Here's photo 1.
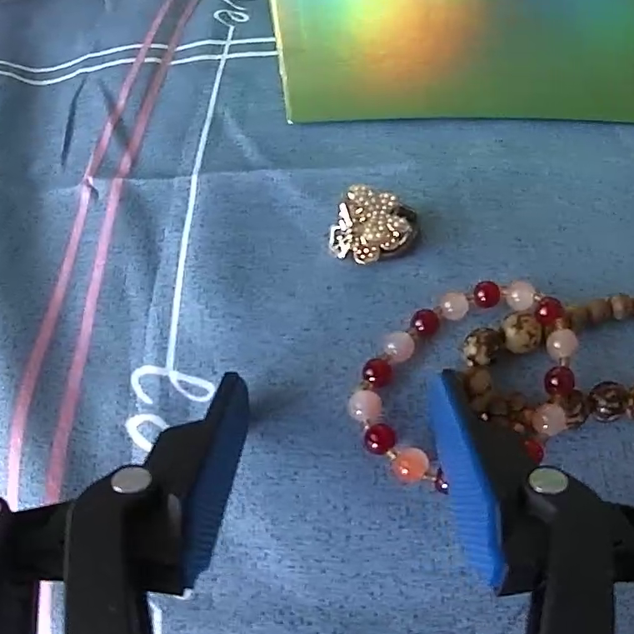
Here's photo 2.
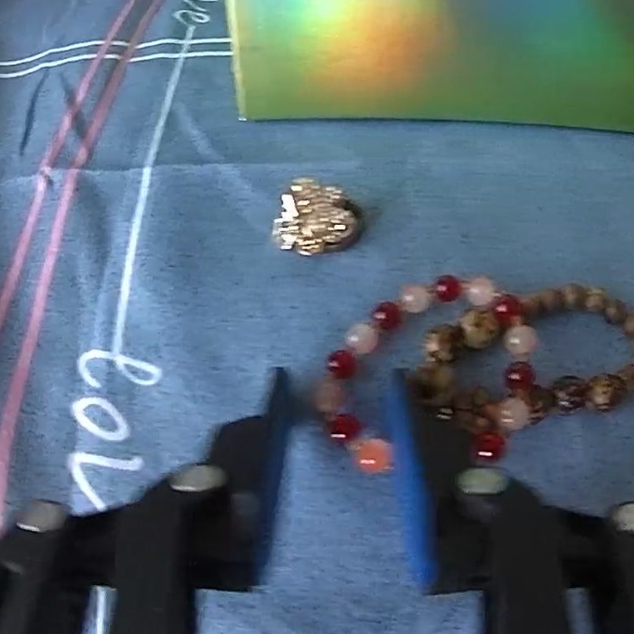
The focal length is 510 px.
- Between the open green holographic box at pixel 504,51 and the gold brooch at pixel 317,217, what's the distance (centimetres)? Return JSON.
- {"estimate_cm": 9.3}
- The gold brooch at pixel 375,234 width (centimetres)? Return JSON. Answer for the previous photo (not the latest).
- {"estimate_cm": 2.5}
